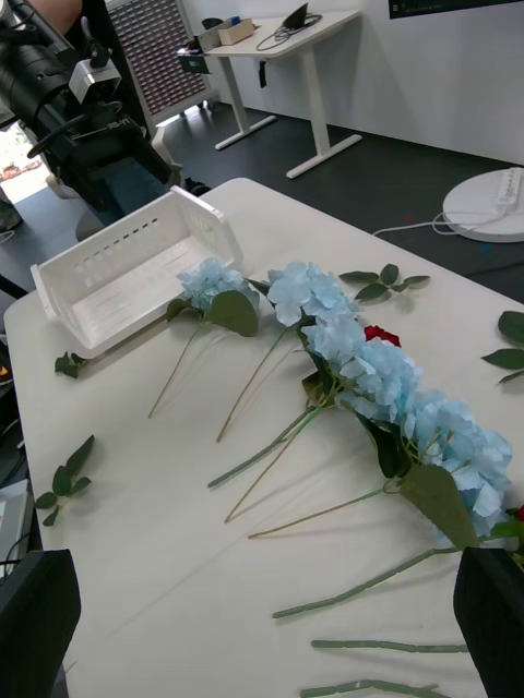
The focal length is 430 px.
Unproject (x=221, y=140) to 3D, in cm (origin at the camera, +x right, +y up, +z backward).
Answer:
(-31.3, 185.3, -375.2)

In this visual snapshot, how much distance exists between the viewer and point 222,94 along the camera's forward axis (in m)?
4.215

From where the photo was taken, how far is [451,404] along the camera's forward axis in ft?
1.384

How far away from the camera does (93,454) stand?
653mm

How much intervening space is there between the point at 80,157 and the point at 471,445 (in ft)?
1.707

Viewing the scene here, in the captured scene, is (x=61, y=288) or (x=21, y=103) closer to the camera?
(x=21, y=103)

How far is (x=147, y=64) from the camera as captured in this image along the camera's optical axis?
3.889 meters

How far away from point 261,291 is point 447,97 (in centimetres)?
220.8

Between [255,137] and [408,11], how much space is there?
198.7 cm

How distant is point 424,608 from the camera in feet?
1.301

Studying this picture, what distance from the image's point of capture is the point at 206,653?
0.423 m

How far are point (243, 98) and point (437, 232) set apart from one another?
2.824 metres

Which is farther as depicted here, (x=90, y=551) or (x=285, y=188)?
(x=285, y=188)

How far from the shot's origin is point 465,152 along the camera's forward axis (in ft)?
7.759

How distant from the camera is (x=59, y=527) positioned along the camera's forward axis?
580 millimetres

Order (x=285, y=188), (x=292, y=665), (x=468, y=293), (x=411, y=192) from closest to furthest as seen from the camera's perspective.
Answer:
1. (x=292, y=665)
2. (x=468, y=293)
3. (x=411, y=192)
4. (x=285, y=188)

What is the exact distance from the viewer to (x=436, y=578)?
0.409 meters

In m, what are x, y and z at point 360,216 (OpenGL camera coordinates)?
(0.560, 0.723, -2.304)

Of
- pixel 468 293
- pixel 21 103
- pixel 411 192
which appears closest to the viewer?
pixel 21 103

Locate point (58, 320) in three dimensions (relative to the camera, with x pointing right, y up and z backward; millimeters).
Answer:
(-346, 53, -747)

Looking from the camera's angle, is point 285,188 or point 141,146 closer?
point 141,146

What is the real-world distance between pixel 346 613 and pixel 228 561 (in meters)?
0.138

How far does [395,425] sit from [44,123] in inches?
20.88
